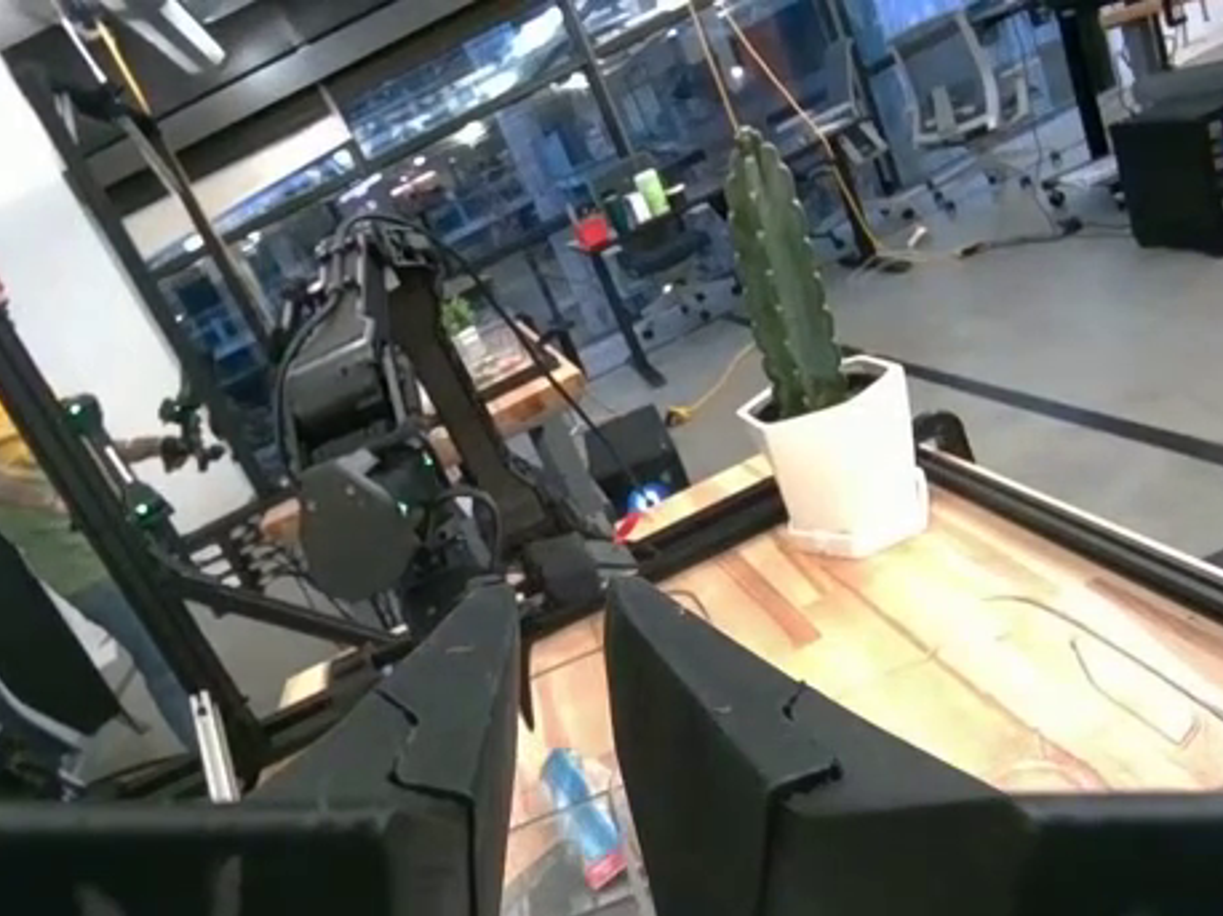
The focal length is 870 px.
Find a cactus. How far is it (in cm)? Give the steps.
Location: (770, 222)
Edge pixels: (741, 132), (814, 409)
Size in the image = sqrt((814 - 741)^2 + (409 - 132)^2) = 286 px
True size: about 23.7 cm
Distance from the camera = focal length * true size / size in the image = 870 * 23.7 / 286 = 72.1 cm
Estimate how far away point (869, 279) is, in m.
4.320
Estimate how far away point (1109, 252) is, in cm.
330.9
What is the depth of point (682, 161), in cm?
472.7
